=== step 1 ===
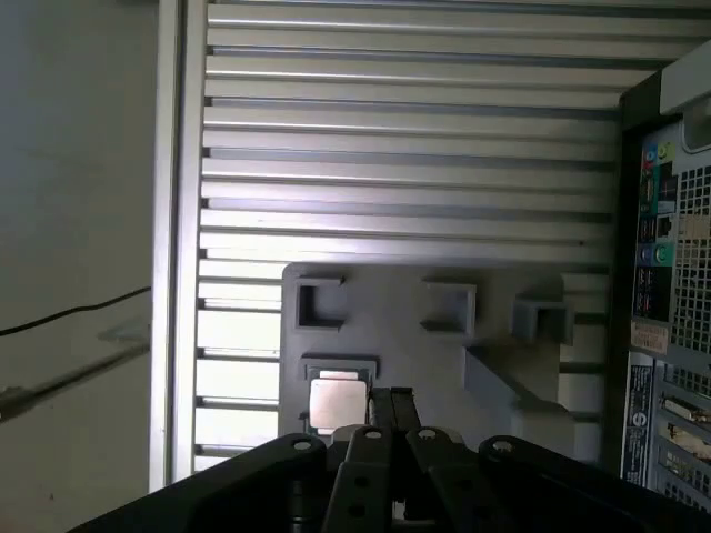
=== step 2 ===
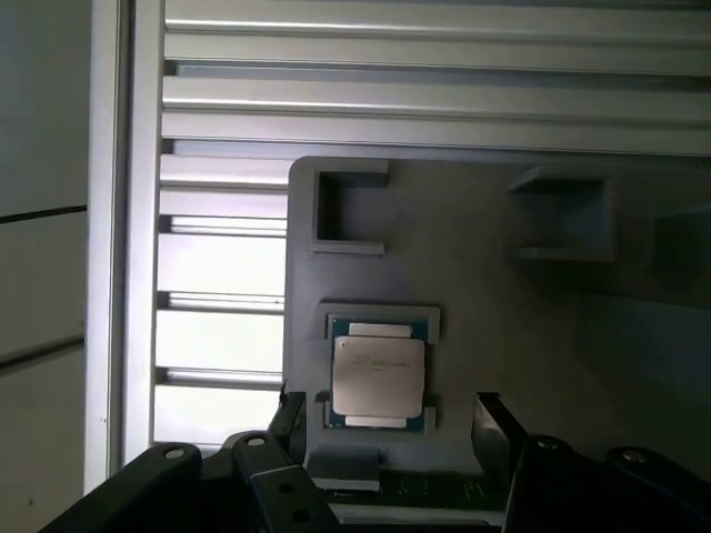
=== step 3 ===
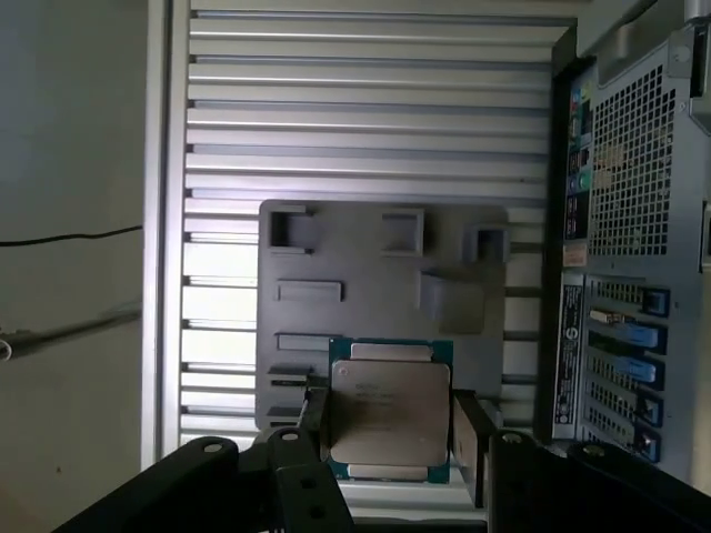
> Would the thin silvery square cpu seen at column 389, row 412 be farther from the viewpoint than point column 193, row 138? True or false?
false
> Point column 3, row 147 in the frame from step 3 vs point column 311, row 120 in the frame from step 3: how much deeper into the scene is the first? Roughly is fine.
849 mm
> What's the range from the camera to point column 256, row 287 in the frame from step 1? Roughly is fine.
348 mm
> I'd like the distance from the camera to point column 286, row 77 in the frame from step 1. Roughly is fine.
343 mm
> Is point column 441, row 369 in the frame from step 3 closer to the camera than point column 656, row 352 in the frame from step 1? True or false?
true
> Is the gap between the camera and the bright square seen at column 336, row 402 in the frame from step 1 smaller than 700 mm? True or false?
true
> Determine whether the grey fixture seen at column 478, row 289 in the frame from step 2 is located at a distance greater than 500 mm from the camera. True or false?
false
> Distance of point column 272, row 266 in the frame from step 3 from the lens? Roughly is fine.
388 mm
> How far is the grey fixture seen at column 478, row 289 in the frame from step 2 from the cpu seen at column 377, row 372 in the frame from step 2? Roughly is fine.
64 mm
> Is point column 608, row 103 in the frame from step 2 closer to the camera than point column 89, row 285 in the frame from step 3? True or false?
true
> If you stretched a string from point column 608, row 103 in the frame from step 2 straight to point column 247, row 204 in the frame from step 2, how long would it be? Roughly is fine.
190 mm
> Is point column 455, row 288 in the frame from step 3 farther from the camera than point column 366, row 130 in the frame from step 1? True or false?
false
